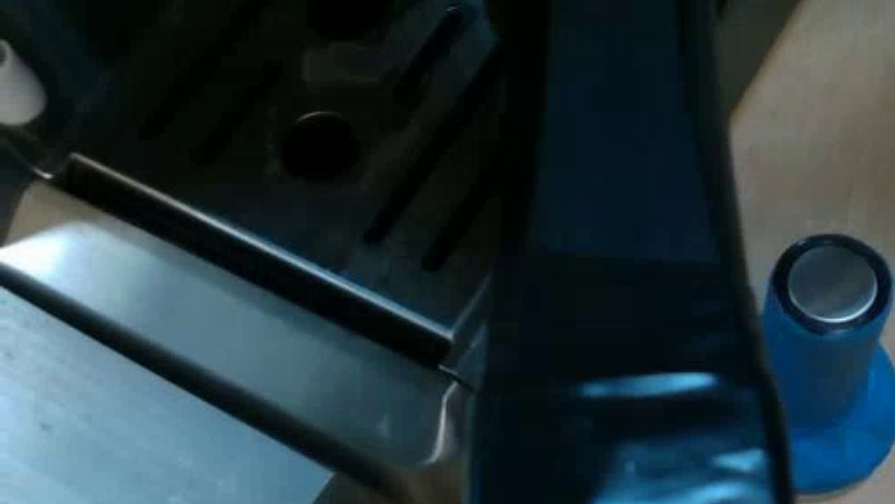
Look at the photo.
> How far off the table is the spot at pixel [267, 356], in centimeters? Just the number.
5.3
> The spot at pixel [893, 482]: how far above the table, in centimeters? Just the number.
0.0
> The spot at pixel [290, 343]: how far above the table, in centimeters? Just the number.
5.4
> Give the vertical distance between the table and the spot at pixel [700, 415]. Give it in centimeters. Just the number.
18.8
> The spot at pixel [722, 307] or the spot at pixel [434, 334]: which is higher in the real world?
spot at pixel [722, 307]
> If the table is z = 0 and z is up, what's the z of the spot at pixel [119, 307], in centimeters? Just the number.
5.3
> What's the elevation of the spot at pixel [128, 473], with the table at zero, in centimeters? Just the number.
5.1
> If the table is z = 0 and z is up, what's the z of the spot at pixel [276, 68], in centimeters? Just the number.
5.8
